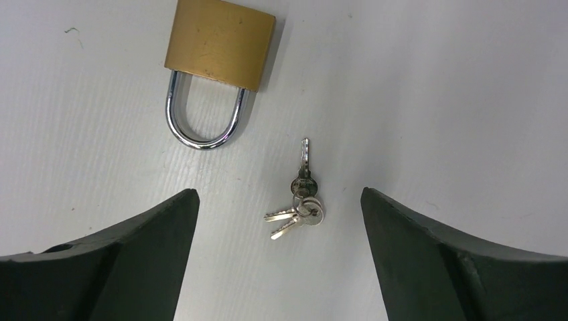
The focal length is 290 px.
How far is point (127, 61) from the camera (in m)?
0.211
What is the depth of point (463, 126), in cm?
19.7
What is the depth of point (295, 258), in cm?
21.7
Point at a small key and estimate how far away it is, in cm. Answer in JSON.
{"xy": [304, 185], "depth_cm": 20.8}
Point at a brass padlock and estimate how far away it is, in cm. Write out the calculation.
Location: (222, 31)
Endpoints: (165, 64), (258, 86)
Apparent size = √((258 - 165)² + (86 - 64)²) = 96 px
Real size ≈ 6.5 cm
Depth = focal length · real size / apparent size = 290 · 6.5 / 96 = 19.6 cm
